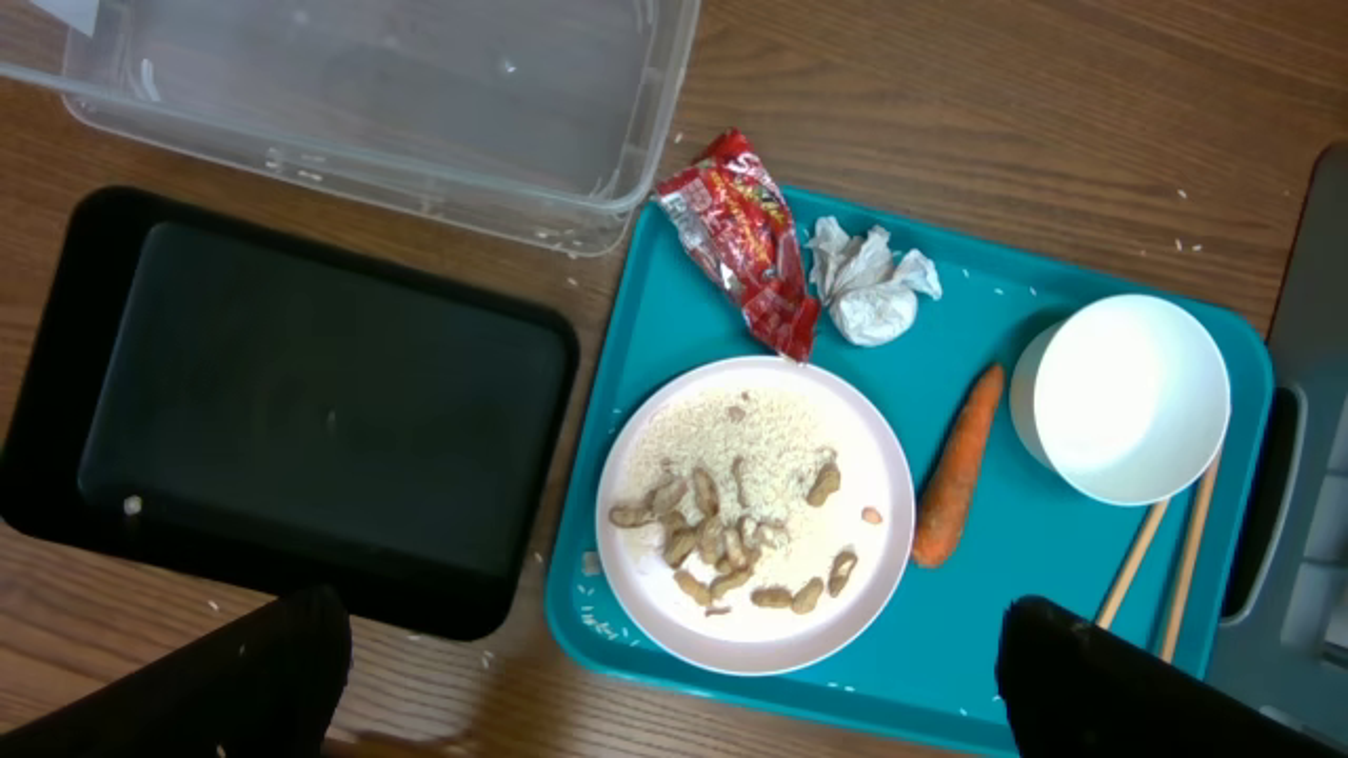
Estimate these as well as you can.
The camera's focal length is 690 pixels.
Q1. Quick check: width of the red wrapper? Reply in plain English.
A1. It's about 6 cm across.

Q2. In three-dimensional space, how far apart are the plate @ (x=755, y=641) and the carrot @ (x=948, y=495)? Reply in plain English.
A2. approx 14 cm

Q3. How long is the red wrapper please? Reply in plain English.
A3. around 12 cm

